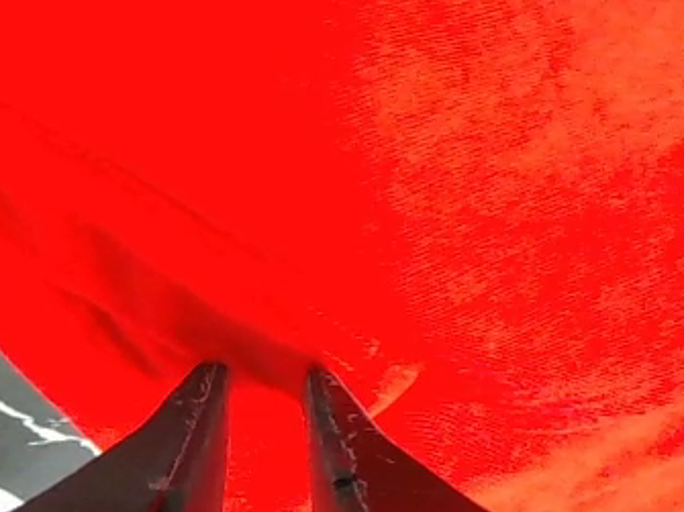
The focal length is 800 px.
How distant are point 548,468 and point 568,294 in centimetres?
3.9

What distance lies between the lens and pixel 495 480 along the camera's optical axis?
0.528 feet

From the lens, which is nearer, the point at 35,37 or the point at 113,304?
the point at 35,37

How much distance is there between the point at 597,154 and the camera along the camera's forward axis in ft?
0.432

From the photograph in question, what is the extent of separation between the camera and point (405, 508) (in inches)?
3.24

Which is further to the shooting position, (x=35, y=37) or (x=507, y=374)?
(x=507, y=374)

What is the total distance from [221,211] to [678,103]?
0.074 metres

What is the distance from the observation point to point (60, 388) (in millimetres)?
146

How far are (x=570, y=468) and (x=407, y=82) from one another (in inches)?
3.49

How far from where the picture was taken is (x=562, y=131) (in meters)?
0.128

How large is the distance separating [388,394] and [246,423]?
28 mm

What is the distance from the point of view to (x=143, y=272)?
0.133 metres

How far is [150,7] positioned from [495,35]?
4.9 centimetres

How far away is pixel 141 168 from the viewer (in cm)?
12.4

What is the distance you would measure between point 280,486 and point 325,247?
0.053m

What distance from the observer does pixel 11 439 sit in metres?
0.159

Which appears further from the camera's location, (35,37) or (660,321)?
(660,321)

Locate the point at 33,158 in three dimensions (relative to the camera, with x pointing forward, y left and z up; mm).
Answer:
(120, 48, 15)

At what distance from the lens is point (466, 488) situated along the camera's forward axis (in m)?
0.162

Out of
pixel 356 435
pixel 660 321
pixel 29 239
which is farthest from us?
pixel 660 321

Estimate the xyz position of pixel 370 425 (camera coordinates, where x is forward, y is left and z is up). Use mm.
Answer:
(111, -4, -24)

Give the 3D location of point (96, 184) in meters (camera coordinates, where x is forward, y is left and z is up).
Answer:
(0.124, 0.039, 0.011)

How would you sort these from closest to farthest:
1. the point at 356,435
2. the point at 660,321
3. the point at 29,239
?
the point at 356,435
the point at 29,239
the point at 660,321
